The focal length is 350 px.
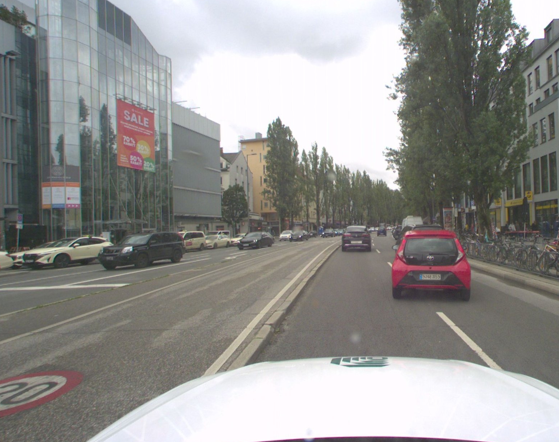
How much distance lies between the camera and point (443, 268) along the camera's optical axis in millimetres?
6389

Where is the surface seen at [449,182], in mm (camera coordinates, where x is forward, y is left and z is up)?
(28226, -14961, 3317)

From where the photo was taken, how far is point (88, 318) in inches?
264

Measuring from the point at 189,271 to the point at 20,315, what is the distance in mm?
6222

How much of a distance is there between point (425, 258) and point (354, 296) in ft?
5.58

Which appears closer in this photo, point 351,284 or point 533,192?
point 351,284

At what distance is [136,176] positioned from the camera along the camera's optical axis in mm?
41848

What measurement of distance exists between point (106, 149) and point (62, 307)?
112ft

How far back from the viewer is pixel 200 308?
698 cm

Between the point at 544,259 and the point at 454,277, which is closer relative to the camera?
the point at 454,277

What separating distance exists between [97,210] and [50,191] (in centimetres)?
374

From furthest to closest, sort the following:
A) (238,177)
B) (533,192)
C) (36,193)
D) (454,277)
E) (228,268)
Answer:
1. (238,177)
2. (36,193)
3. (533,192)
4. (228,268)
5. (454,277)

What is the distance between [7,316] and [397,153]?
26.7m

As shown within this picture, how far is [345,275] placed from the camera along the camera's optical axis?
1070cm

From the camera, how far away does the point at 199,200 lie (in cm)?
6000

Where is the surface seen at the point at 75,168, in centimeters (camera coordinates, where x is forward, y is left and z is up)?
(3617, 1749, 465)

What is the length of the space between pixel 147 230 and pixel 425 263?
40090 mm

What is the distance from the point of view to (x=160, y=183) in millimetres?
44820

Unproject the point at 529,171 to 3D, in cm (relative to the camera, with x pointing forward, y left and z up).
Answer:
(3289, -2695, 529)

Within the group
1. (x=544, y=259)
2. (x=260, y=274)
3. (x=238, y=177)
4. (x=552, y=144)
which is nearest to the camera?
(x=544, y=259)

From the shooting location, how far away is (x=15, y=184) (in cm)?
3742

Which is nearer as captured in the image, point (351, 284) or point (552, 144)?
point (351, 284)

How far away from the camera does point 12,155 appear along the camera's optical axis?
37.5 metres
